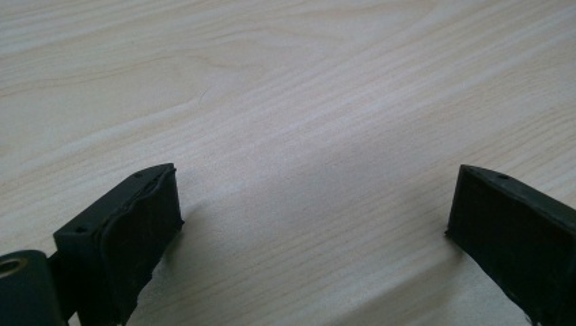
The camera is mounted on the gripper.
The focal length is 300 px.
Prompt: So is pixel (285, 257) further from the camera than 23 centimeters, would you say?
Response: no

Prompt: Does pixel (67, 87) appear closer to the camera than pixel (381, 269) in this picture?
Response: no

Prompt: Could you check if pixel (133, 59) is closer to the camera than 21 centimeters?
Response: yes

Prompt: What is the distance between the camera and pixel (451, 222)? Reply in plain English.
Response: Around 10.0 centimeters.

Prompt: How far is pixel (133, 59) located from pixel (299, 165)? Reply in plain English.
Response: They're about 9.3 centimeters apart.

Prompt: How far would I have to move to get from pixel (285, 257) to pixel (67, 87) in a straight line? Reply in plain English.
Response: Looks like 12.1 centimeters.

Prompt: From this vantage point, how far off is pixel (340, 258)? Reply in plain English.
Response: Around 10.1 centimeters.

